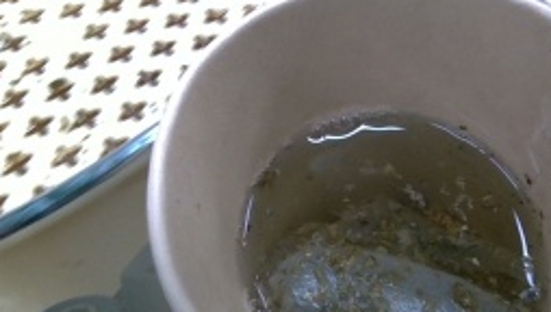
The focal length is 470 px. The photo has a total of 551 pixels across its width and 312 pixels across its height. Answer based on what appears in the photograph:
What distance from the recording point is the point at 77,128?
12.5cm

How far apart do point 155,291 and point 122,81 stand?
0.07 m

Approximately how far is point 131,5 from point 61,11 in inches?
0.78

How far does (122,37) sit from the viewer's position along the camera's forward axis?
0.14m

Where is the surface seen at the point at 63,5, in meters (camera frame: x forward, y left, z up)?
(0.152, 0.061, 0.044)

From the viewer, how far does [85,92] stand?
5.18 inches

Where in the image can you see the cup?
[417,198]

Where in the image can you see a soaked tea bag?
[385, 304]

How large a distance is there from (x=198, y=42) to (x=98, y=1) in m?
0.04

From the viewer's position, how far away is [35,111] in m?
0.13

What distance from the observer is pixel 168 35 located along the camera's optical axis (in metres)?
0.14

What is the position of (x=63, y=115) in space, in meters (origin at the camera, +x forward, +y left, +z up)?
(0.127, 0.052, 0.010)

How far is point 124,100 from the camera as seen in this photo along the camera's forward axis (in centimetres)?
12.8

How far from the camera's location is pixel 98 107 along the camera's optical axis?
0.13m

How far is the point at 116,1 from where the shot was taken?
151mm
